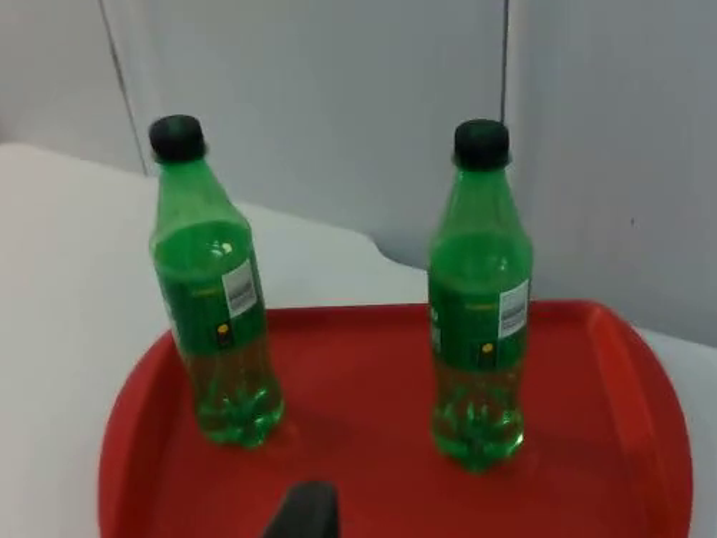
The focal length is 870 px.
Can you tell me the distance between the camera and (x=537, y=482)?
0.572m

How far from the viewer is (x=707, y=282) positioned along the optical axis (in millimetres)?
672

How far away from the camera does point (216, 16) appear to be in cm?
75.7

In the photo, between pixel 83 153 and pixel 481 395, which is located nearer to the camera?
pixel 481 395

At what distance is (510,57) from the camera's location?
643mm

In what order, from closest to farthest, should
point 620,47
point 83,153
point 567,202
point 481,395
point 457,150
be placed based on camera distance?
point 457,150, point 481,395, point 620,47, point 567,202, point 83,153

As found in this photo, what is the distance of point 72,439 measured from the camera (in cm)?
63.8

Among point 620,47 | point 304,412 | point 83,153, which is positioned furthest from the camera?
point 83,153

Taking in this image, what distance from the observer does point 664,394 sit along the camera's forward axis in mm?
595

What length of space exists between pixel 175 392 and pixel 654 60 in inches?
16.22

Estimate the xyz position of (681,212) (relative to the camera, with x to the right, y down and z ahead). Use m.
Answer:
(0.240, -0.042, 0.647)

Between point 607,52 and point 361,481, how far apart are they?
33.8 cm

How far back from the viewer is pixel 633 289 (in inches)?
27.93

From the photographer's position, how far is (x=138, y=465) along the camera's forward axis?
23.07 inches

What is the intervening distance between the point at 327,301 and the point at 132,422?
0.678 ft

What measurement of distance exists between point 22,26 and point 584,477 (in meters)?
0.691

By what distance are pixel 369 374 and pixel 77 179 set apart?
44.5 centimetres

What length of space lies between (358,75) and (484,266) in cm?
28.9

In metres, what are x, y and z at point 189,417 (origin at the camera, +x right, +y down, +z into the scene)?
(-0.124, 0.109, 0.639)

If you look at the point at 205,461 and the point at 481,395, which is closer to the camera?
the point at 481,395

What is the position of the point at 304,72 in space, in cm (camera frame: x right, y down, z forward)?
(-4.6, -16.6, 74.6)

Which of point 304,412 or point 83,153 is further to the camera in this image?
point 83,153

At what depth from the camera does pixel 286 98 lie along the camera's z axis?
77.2cm
